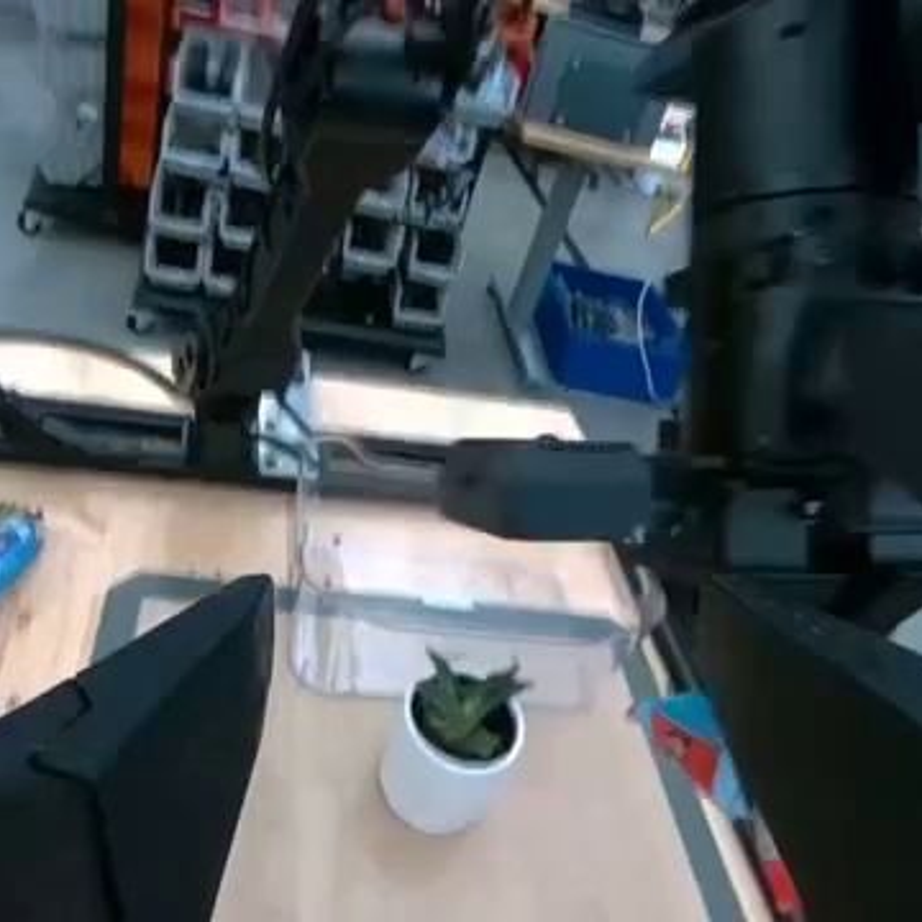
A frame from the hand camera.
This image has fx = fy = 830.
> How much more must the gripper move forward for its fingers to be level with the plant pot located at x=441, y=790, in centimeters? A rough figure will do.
Something like 29 cm.
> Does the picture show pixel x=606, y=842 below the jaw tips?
Yes.
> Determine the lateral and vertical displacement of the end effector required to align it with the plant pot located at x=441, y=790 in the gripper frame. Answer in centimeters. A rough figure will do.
Shift 1 cm to the right and 29 cm down.
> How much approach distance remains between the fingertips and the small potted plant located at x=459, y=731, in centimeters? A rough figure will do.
About 31 cm, forward only.
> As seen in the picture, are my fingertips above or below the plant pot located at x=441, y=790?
The fingertips appear above the plant pot located at x=441, y=790 in the picture.
